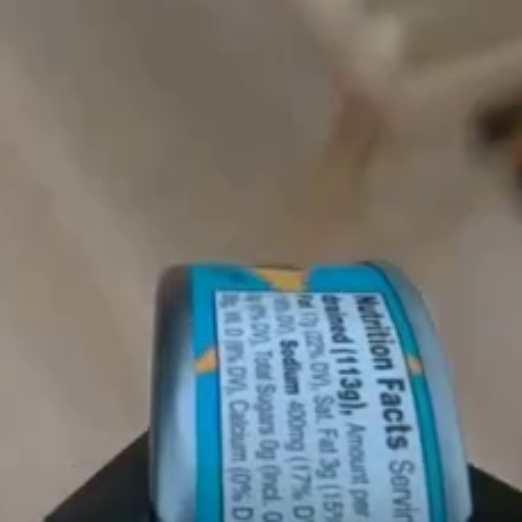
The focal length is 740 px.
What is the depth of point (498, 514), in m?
0.079
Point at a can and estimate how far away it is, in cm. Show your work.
Position in the image: (307, 457)
Edges: (153, 502), (468, 499)
Size in pixels = √((468 − 153)² + (502 − 499)²) = 315 px
Actual size ≈ 3.4 cm
Depth = focal length × actual size / size in pixels = 740 × 3.4 / 315 = 8.0 cm
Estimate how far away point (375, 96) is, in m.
0.236
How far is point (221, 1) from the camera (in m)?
0.472
